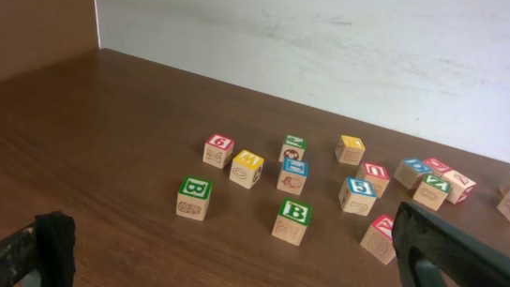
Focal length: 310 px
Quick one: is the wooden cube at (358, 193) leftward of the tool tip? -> No.
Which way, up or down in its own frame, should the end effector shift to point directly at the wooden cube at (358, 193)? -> down
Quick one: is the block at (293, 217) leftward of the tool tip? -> No.
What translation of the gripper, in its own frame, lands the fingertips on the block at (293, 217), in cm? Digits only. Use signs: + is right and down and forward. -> (6.8, 14.7, 15.7)
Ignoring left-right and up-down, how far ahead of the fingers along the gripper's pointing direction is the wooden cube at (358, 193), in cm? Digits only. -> 20.6
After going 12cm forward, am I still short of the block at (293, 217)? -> Yes.
